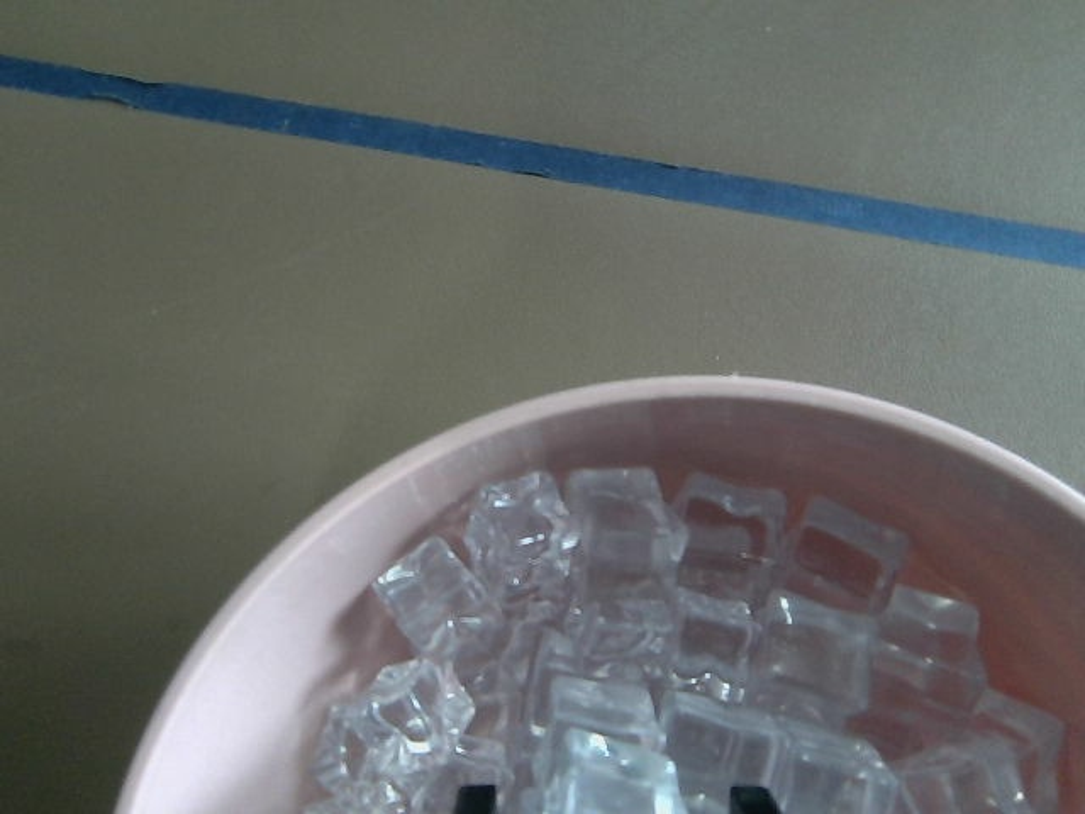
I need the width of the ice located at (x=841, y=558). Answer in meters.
0.025 meters
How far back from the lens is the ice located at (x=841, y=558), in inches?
6.9 inches
